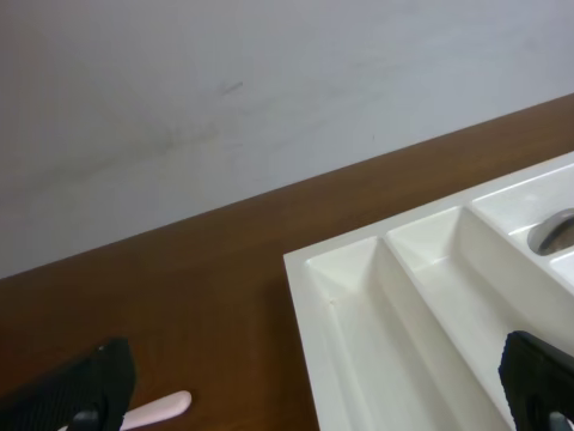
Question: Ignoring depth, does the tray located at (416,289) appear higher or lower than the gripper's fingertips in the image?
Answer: The tray located at (416,289) is higher in the image.

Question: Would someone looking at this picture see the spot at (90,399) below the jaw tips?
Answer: Yes.

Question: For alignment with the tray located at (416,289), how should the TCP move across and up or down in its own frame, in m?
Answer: It's 0.074m to the right and 0.110m down.

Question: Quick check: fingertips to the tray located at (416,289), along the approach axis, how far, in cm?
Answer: 17.3cm more.

